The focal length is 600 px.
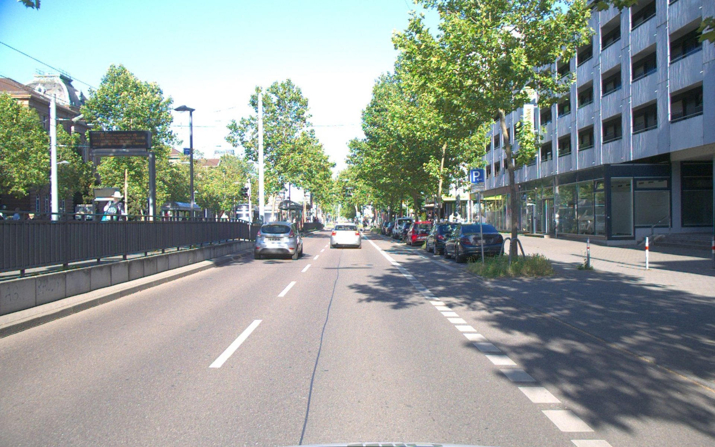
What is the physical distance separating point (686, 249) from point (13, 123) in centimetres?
4587

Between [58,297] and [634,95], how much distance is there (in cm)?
3179

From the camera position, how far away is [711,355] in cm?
666

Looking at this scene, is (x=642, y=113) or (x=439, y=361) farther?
(x=642, y=113)

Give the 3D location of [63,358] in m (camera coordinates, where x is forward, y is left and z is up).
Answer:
(6.26, 3.12, -1.38)

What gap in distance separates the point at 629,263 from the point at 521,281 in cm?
751

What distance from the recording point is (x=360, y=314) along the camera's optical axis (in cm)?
963

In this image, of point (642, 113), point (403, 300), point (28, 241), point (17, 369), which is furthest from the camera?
point (642, 113)

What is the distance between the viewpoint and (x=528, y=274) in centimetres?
1663

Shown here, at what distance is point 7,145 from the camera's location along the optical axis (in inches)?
1783

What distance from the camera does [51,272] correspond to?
9.80 meters

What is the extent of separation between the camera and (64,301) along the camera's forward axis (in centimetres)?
958

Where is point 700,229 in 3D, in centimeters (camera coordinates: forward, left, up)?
(3236, -1813, -50)

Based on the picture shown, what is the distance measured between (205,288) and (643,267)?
13.3m

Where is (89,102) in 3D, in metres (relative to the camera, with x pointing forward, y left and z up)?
(43.90, 19.97, 8.13)

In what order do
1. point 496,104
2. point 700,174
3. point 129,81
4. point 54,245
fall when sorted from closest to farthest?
point 54,245
point 496,104
point 700,174
point 129,81

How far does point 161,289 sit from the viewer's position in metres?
12.6

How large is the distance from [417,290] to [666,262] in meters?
11.7

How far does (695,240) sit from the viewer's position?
27.4 meters

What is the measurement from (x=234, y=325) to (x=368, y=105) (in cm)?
3623

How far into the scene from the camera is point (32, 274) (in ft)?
30.3

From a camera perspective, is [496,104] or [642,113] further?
[642,113]

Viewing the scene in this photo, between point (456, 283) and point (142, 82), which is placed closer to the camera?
point (456, 283)
